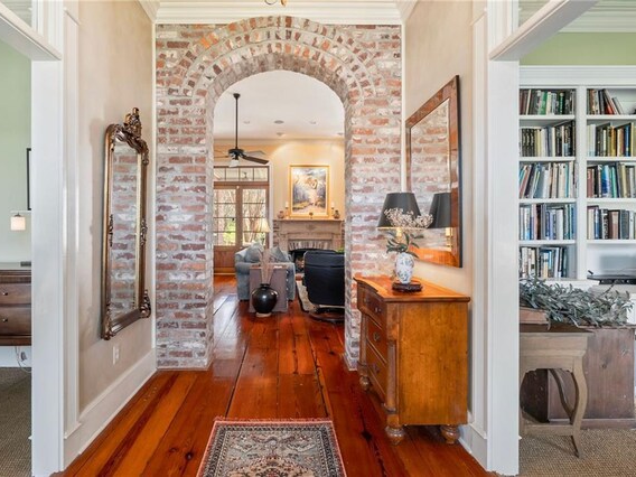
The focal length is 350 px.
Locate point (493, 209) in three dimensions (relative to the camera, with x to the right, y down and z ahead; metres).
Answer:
(0.92, -0.15, 1.84)

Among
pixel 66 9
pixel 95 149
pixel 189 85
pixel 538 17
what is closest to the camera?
pixel 538 17

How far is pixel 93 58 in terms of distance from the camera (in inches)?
83.9

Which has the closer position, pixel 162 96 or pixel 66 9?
pixel 66 9

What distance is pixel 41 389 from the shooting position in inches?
69.7

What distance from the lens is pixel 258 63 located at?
10.5 ft

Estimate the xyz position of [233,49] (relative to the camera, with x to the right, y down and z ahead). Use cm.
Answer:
(-75, -168, 307)

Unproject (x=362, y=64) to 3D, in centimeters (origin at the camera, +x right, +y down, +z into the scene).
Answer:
(40, -157, 312)

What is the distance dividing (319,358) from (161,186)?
7.13ft

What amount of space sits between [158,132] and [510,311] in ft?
9.98

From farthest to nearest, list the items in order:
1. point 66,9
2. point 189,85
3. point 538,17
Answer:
point 189,85 > point 66,9 > point 538,17

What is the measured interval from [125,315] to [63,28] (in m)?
1.80

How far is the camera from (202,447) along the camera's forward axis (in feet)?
6.50

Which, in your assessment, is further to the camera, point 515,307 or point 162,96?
point 162,96

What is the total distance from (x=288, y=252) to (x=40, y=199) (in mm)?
7275

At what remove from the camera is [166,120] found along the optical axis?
307cm

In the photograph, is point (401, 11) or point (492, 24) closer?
point (492, 24)

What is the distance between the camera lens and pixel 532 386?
7.56ft

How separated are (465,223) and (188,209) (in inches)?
89.1

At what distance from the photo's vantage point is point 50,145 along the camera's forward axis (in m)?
1.78

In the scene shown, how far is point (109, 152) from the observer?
7.37 feet

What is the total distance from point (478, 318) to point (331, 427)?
1.13 metres

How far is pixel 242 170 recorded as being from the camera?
9.27 m
